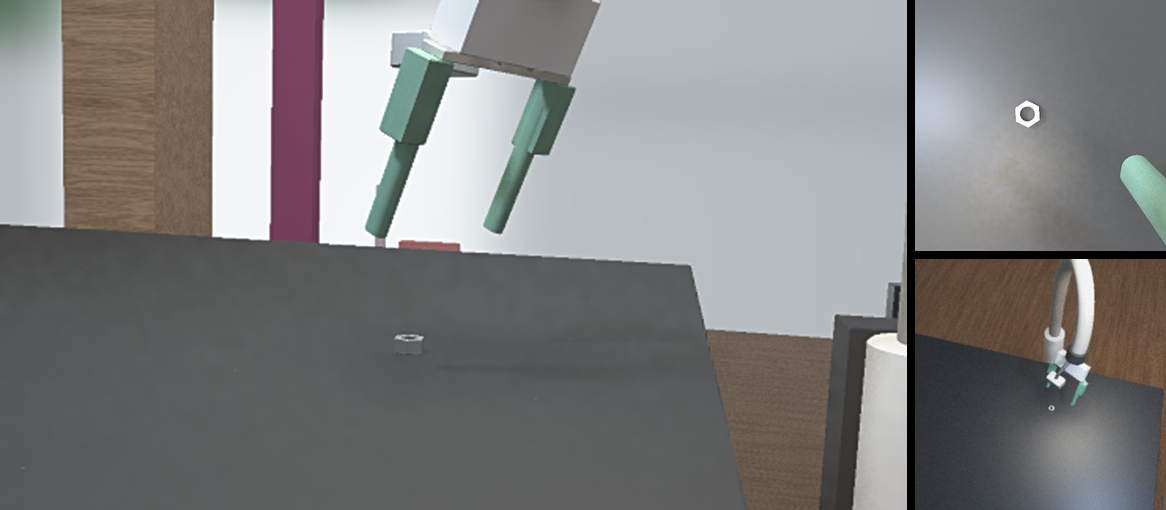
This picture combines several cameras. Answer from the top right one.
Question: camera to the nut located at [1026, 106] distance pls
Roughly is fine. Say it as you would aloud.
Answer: One hundred eighty millimetres.

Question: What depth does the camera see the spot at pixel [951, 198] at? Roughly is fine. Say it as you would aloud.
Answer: One hundred eighty-four millimetres.

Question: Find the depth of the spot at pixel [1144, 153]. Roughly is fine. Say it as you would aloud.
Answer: One hundred ninety-four millimetres.

